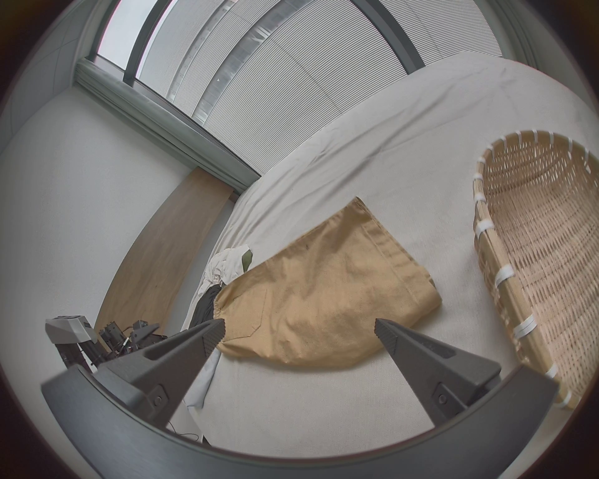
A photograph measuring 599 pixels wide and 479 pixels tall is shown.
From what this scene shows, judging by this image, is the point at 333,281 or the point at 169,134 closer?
the point at 333,281

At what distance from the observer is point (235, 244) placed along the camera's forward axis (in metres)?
0.732

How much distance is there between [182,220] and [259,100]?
0.982 metres

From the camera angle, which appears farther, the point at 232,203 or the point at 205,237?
the point at 232,203

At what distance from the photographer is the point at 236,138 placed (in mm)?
1101

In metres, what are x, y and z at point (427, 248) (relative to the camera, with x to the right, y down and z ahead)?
(0.166, 0.011, 0.172)

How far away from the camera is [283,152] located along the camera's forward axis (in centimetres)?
115.4

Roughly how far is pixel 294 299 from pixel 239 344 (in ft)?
0.477

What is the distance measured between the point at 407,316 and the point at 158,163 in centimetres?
167.4

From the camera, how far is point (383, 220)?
24.7 cm

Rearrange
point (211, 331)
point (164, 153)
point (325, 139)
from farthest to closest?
point (164, 153) > point (325, 139) > point (211, 331)

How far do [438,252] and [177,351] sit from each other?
249 millimetres

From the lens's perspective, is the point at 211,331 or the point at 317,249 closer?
the point at 211,331

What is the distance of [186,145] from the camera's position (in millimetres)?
986

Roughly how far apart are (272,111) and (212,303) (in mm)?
1185

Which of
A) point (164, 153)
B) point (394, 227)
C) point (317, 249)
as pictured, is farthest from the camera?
point (164, 153)

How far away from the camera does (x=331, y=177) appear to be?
43.2 cm

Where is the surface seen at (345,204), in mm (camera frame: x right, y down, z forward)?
(101, -76, 335)

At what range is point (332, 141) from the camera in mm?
601

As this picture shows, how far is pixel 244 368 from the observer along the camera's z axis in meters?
0.289

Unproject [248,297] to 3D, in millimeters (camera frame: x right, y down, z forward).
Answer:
(-121, 137, 364)

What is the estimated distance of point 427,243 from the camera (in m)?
0.176

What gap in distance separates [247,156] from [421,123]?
1.258m
